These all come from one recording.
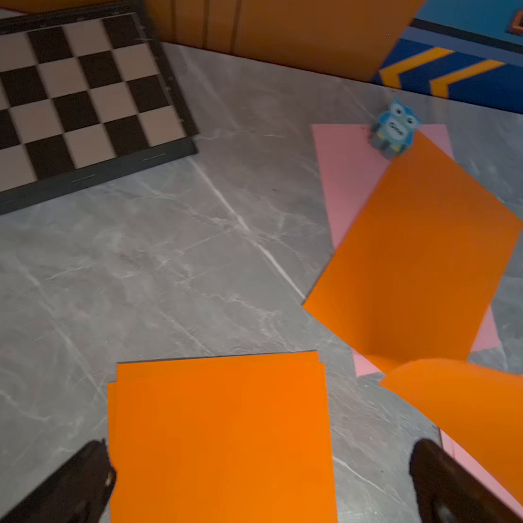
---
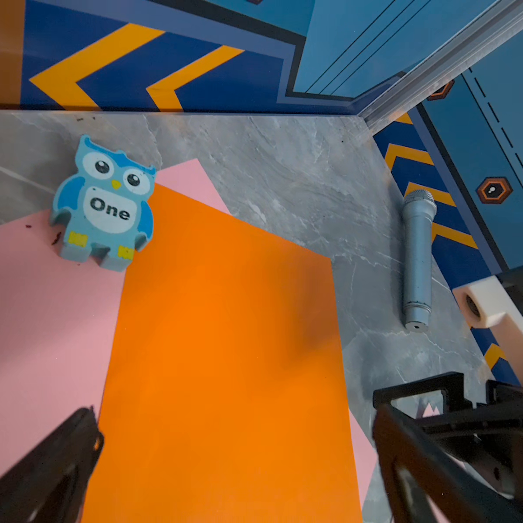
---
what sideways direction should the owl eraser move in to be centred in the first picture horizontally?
left
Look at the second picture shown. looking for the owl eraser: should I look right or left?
left
